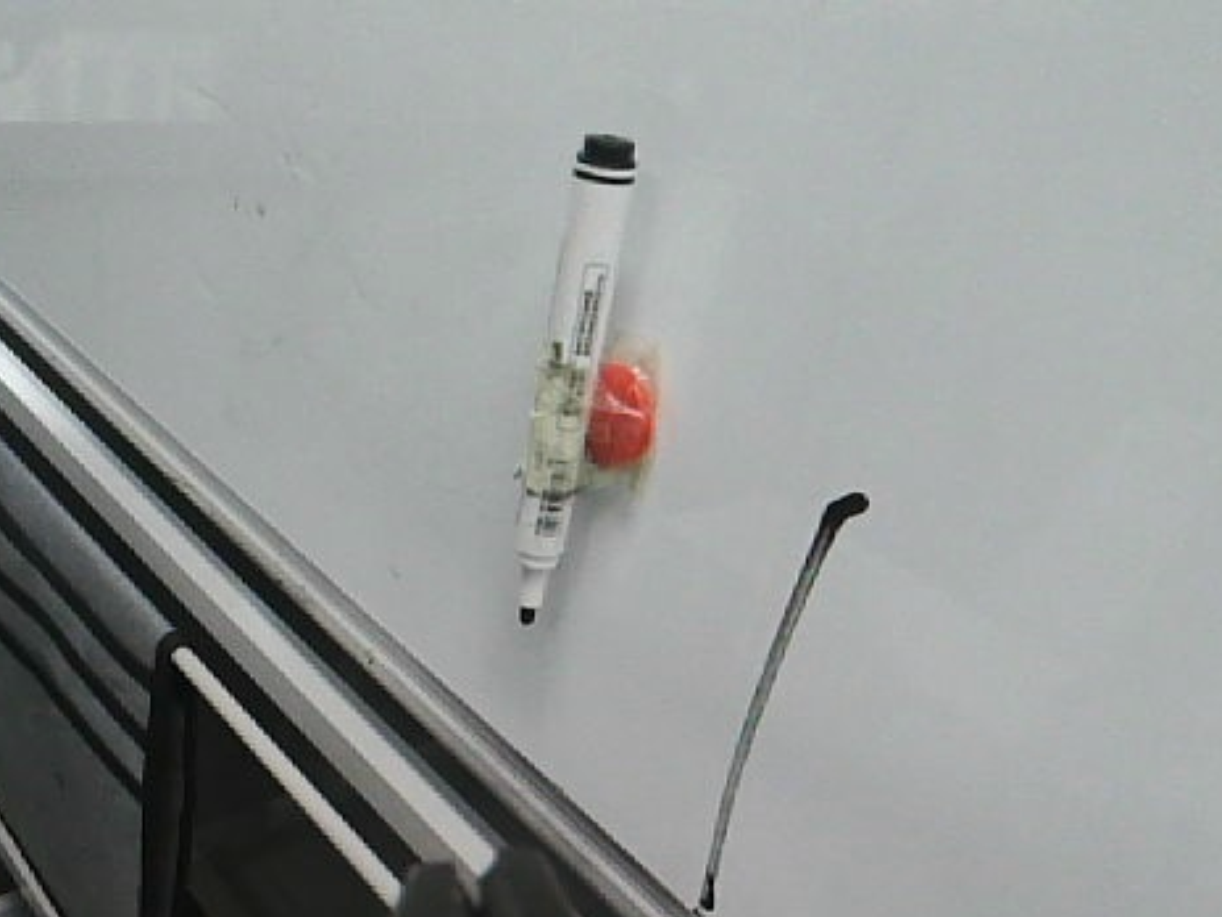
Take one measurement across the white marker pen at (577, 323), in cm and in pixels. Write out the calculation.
True span: about 14.5 cm
Edge pixels: (525, 623), (611, 135)
Span in the image = sqrt((611 - 525)^2 + (623 - 135)^2) = 496 px
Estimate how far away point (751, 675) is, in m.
0.334
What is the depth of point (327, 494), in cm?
47.7
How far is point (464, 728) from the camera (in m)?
0.437
